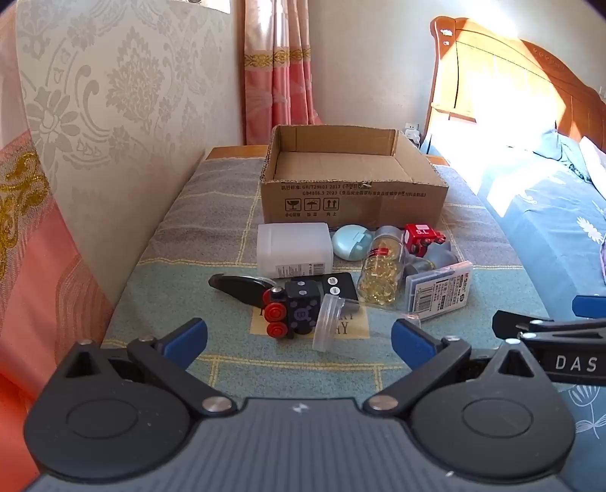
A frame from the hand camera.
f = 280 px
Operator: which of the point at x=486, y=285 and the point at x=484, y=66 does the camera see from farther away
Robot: The point at x=484, y=66.
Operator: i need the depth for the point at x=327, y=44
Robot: 1.18 m.
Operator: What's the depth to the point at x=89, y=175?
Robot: 0.23 m.
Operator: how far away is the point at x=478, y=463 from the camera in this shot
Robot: 0.03 m.
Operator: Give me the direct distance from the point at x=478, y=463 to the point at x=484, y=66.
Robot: 1.76 m.
